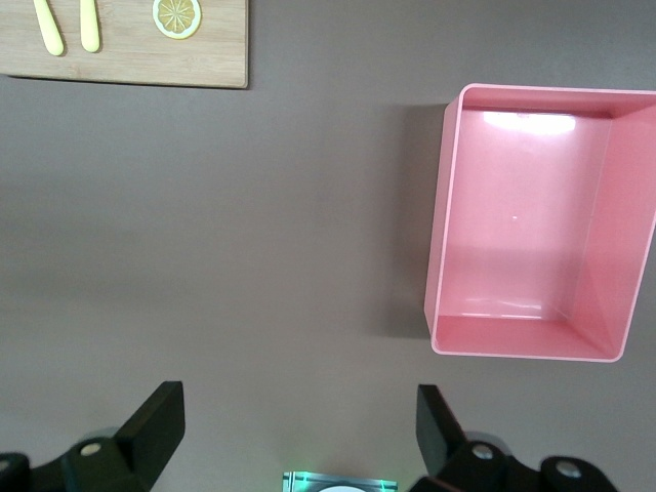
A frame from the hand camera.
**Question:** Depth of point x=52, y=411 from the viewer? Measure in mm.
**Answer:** I'd estimate 663 mm.

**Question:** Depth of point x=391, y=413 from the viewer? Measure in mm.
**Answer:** I'd estimate 641 mm.

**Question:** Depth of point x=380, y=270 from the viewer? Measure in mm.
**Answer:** I'd estimate 582 mm.

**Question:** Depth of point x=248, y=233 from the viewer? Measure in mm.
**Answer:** I'd estimate 576 mm.

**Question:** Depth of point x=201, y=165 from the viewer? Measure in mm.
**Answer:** I'd estimate 554 mm.

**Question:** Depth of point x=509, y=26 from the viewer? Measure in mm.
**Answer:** I'd estimate 497 mm.

